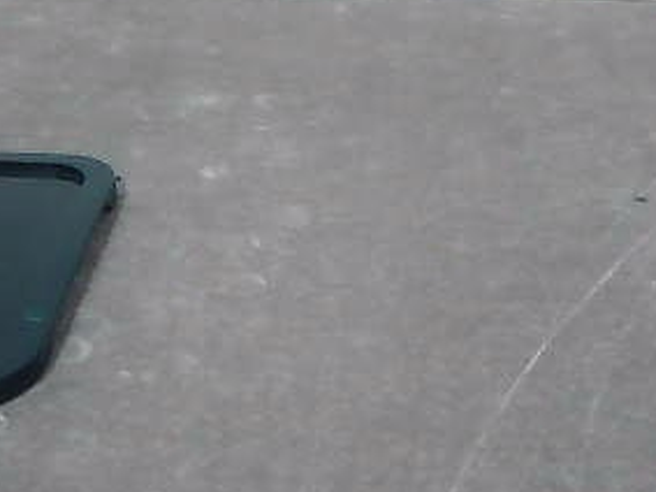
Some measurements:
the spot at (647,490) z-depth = 29.8 centimeters
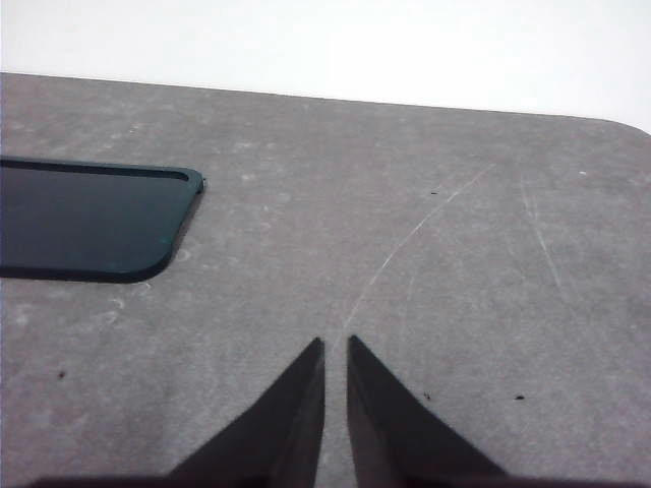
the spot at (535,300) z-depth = 33.3 centimeters
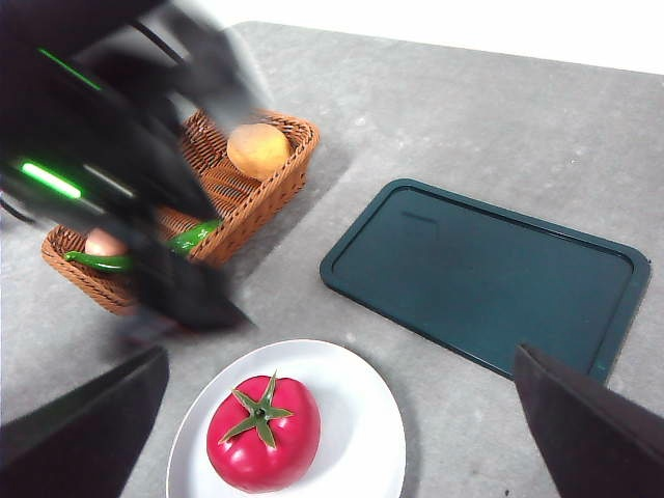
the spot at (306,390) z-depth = 35.3 centimeters
